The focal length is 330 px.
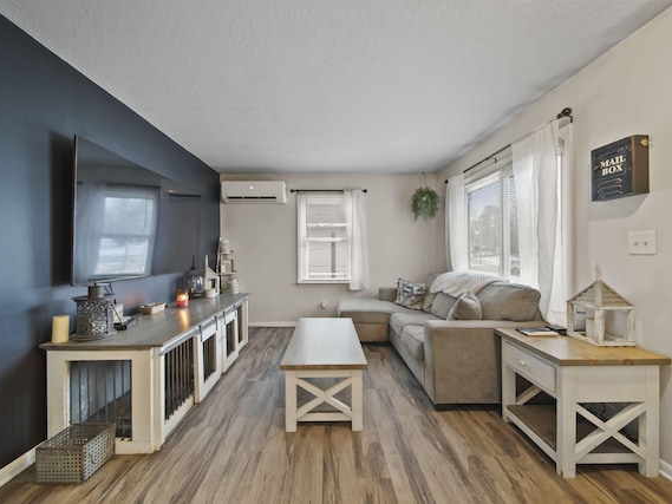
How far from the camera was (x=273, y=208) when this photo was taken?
5.04m

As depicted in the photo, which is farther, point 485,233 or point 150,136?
point 485,233

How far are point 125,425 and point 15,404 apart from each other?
598 millimetres

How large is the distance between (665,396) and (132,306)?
3.62 m

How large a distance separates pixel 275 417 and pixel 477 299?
2.03 meters

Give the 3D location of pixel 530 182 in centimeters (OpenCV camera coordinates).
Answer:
(158, -56, 267)

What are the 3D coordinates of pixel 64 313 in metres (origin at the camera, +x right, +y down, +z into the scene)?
(-1.73, 0.39, 2.07)

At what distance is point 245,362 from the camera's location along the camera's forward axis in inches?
137

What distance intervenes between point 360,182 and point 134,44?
3.53m

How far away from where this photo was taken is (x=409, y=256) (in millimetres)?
5073

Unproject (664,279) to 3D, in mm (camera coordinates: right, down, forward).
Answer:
(1691, 140, 1704)

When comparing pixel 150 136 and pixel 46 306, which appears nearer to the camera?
pixel 46 306

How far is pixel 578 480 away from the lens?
5.59 feet

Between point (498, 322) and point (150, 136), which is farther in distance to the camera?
point (150, 136)

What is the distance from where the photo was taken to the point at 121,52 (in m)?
1.97

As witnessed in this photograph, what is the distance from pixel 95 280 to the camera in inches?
83.4

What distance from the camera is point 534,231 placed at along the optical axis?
2610mm

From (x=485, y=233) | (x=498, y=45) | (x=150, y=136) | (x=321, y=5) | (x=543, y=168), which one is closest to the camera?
(x=321, y=5)

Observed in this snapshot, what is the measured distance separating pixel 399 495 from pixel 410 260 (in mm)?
3717

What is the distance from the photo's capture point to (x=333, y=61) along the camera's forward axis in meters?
2.07

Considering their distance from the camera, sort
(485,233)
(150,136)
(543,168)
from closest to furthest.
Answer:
(543,168), (150,136), (485,233)

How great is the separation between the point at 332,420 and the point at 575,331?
173 centimetres

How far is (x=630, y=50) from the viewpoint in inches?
73.5
